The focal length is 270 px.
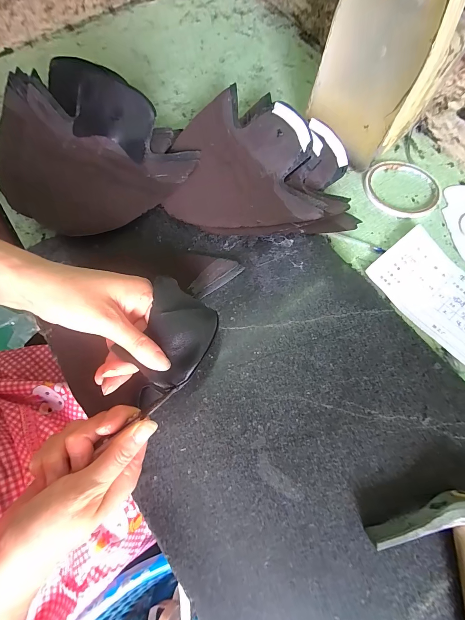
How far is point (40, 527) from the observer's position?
0.545 ft

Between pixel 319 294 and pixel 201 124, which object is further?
pixel 201 124

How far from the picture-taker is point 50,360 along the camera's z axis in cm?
37.0

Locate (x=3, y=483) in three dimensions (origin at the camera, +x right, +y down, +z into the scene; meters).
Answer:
(-0.223, 0.169, 0.267)

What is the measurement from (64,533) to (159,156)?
351 mm

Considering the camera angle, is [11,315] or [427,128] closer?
[427,128]

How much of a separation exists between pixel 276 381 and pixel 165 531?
0.500 ft

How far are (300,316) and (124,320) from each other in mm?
166

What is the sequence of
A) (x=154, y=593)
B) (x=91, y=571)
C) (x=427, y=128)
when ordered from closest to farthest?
(x=91, y=571) < (x=427, y=128) < (x=154, y=593)

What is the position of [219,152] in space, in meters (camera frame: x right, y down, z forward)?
(-0.015, -0.186, 0.323)

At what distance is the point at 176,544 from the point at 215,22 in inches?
27.65

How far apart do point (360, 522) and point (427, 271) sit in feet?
0.871

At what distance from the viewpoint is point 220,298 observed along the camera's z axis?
284 mm

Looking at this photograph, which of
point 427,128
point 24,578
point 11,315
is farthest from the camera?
point 11,315

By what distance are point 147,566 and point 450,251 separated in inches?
21.31

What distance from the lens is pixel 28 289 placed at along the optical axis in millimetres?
196

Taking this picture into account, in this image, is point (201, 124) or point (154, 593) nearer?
point (201, 124)

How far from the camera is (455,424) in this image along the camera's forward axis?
0.246m

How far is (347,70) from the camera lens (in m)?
0.302

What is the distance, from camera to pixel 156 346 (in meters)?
0.224

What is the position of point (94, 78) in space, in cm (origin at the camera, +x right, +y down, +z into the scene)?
(-14.9, -25.0, 29.6)

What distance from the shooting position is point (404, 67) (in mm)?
266

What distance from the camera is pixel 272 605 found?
20.9 centimetres
